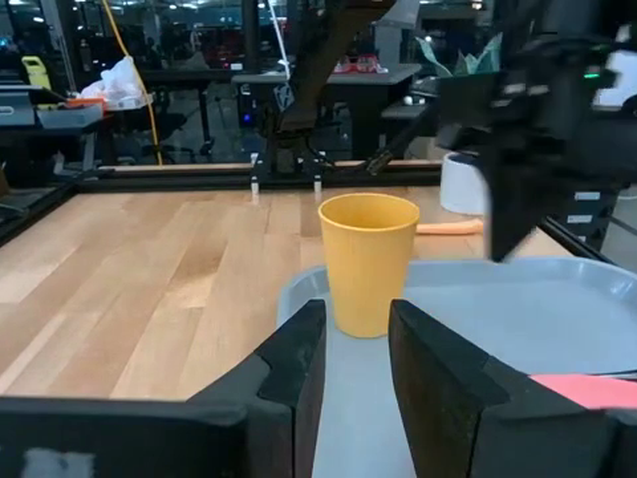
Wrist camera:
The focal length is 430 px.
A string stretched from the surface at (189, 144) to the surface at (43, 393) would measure 3.27 m.
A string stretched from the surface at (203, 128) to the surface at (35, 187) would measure 1.32 m.
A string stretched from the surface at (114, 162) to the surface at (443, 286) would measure 2.13 m.
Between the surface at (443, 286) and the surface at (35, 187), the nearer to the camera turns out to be the surface at (443, 286).
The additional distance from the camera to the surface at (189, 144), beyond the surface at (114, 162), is 1.18 m.
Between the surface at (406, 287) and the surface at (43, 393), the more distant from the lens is the surface at (406, 287).
